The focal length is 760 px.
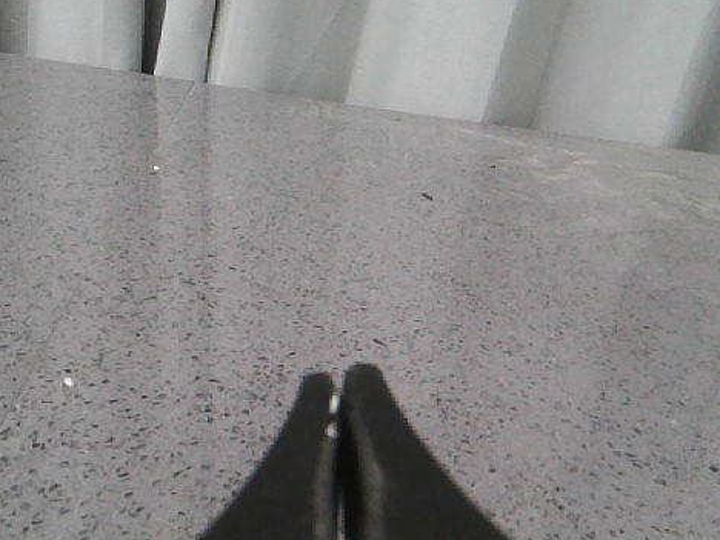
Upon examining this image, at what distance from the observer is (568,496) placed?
0.25 metres

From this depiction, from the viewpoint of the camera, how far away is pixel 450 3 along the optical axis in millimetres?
612

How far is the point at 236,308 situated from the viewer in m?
0.31

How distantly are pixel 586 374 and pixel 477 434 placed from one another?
0.07m

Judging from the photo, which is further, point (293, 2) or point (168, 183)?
point (293, 2)

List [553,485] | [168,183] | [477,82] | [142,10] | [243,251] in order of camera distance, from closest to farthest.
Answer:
[553,485] → [243,251] → [168,183] → [142,10] → [477,82]

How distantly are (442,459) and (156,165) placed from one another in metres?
0.26

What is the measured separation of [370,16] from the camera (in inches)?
24.84

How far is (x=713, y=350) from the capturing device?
352 millimetres

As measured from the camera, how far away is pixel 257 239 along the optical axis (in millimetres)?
370

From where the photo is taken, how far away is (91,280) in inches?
12.23

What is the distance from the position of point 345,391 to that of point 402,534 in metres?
0.04

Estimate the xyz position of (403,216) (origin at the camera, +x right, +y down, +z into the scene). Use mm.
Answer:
(25, -31, 428)

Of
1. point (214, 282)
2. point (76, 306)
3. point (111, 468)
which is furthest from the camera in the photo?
point (214, 282)

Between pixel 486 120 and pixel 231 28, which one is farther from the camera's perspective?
pixel 486 120

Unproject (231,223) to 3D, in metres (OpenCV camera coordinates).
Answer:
(-0.065, -0.023, 0.381)

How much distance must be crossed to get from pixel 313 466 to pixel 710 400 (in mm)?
271

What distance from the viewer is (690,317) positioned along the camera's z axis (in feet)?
1.24

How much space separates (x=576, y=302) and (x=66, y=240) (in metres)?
0.24

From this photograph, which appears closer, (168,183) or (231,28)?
(168,183)

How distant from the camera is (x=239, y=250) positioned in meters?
0.36

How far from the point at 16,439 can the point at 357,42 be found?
0.49 m

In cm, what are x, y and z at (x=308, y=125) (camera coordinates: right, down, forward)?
(-3.8, -10.6, 54.9)
